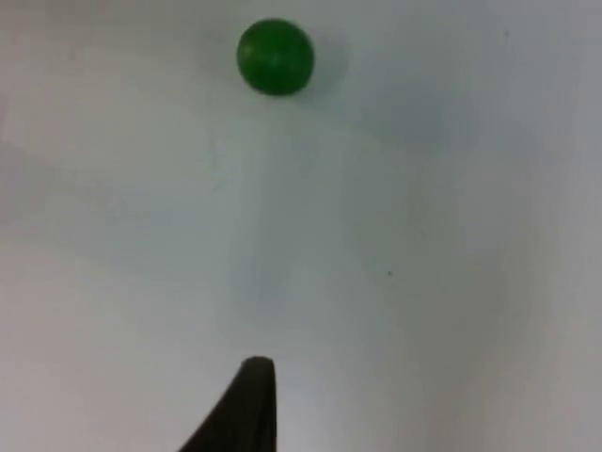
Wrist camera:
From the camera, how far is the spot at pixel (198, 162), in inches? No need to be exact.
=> 14 inches
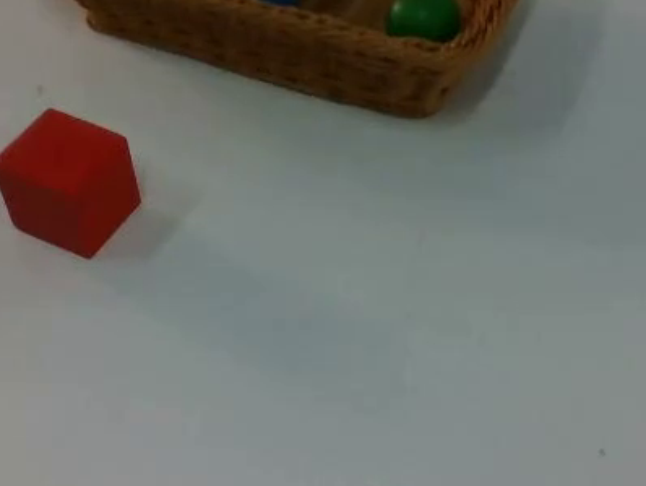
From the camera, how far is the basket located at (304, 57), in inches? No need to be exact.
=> 23 inches
